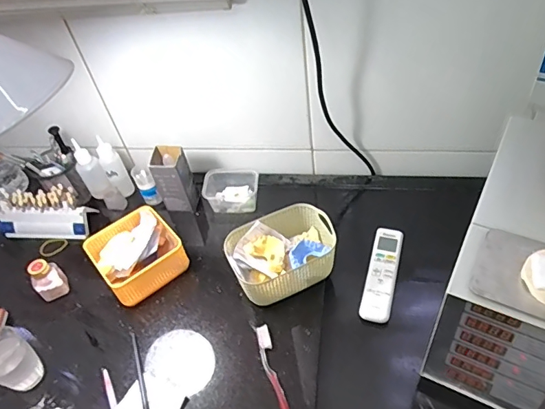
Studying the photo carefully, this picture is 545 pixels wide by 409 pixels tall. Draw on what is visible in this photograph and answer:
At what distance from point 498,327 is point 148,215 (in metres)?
0.603

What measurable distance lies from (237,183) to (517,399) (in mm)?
622

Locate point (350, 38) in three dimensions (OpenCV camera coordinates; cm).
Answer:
(12.8, -27.2, 73.6)

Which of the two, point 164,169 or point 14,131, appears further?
point 14,131

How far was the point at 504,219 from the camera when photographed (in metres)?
0.551

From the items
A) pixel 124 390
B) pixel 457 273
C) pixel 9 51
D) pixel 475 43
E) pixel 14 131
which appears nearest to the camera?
pixel 457 273

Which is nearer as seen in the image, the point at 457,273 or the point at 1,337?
the point at 457,273

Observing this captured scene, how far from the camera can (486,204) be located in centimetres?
56.7

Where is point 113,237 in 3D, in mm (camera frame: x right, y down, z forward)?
(-283, 60, 830)

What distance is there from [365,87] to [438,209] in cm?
29.8

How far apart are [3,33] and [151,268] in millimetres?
460

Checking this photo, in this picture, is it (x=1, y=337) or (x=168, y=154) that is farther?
(x=168, y=154)

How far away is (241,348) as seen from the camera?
0.702 meters

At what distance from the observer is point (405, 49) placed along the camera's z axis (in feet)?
2.494

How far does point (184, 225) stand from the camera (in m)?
0.976

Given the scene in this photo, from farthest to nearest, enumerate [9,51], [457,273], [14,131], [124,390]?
[14,131], [9,51], [124,390], [457,273]

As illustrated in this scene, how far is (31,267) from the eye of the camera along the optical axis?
757mm

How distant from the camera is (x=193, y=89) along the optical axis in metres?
0.999

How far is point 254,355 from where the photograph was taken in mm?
687

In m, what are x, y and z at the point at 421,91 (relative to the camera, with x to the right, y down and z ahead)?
(0.272, -0.207, 0.814)

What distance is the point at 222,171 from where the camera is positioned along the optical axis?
0.934 meters

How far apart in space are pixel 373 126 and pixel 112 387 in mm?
629

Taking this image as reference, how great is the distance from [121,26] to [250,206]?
40.2 cm
